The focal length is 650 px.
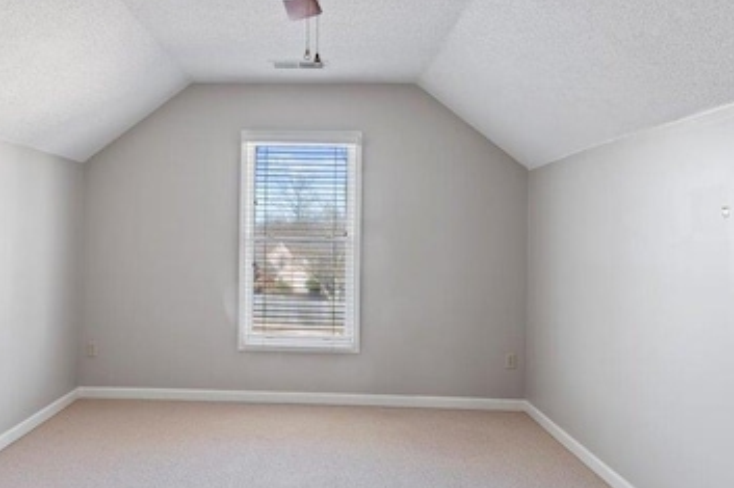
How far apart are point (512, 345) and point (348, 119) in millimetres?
2141

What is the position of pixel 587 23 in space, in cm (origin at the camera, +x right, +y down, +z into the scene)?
(92, -93, 285)

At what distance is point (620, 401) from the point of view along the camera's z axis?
3640 millimetres

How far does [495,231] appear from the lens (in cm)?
510

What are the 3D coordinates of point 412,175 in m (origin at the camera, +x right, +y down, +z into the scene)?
(0.34, -0.53, 5.07)

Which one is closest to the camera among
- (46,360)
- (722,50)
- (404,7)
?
(722,50)

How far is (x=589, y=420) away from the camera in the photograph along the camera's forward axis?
403cm

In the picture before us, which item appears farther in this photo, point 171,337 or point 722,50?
point 171,337

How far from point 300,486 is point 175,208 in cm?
246

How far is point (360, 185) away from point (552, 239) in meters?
1.44

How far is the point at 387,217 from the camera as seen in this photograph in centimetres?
506

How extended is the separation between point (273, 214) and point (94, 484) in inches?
94.1

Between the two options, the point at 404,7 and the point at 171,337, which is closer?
the point at 404,7

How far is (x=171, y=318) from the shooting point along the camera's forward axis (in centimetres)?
496

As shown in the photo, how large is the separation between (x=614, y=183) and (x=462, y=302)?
5.41ft

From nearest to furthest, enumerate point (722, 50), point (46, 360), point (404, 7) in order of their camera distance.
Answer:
point (722, 50)
point (404, 7)
point (46, 360)

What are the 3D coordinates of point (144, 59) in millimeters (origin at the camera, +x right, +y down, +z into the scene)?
(-1397, -1159, 3940)

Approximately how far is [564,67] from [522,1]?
0.48 meters

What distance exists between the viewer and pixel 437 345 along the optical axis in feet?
16.7

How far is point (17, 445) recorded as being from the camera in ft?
12.7

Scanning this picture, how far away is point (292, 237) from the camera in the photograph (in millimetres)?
5063

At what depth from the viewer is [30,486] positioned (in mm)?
3264

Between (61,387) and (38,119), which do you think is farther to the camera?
(61,387)
